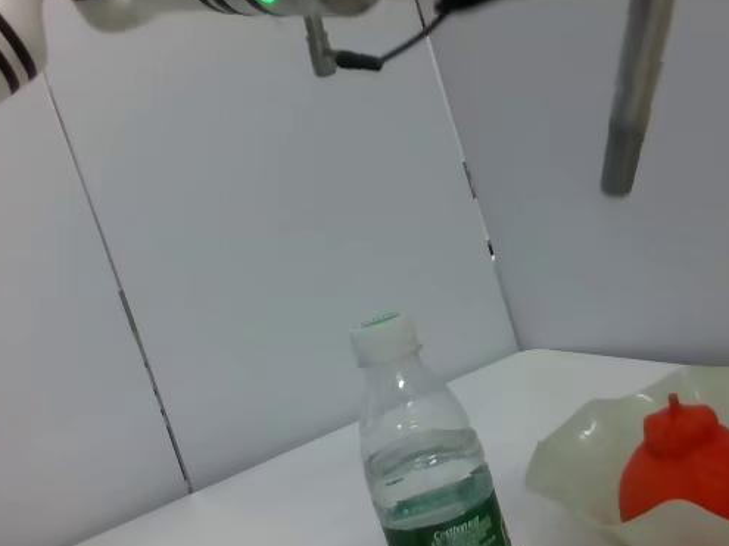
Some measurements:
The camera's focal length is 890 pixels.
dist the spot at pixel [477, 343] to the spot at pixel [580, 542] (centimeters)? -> That's roughly 47.4 centimeters.
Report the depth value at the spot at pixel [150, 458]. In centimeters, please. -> Somewhere near 85.8 centimeters.
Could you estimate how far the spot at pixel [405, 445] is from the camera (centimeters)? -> It's roughly 42.4 centimeters from the lens.
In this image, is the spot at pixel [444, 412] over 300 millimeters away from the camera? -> Yes
